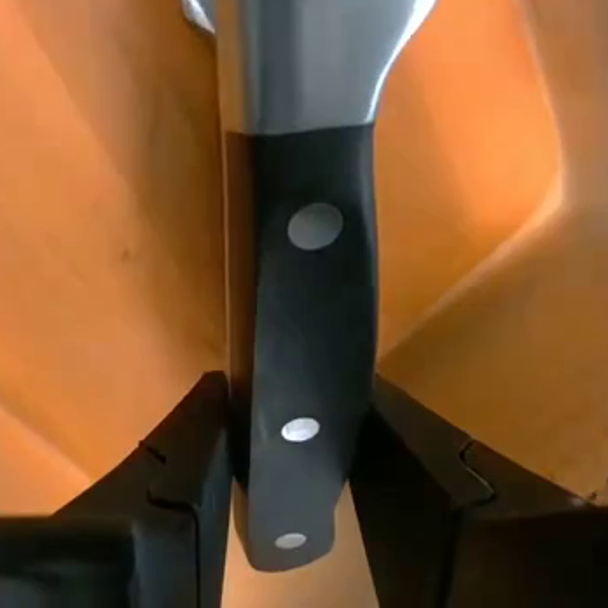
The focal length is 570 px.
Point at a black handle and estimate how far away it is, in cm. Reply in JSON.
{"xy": [301, 217], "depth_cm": 6.5}
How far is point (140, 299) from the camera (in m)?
0.138
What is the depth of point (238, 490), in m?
0.091
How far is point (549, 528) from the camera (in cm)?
4.6
